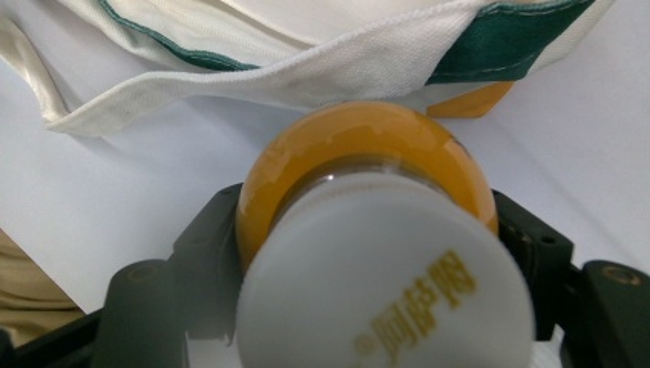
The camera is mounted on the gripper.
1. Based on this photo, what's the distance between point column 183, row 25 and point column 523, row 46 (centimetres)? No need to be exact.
~12cm
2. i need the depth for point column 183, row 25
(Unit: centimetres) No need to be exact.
~13cm
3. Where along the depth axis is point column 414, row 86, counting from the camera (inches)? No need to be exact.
~4in
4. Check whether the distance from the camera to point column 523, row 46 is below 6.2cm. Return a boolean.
false
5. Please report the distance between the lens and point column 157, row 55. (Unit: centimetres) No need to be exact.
~15cm
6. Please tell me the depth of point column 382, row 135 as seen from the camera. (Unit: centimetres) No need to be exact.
~8cm
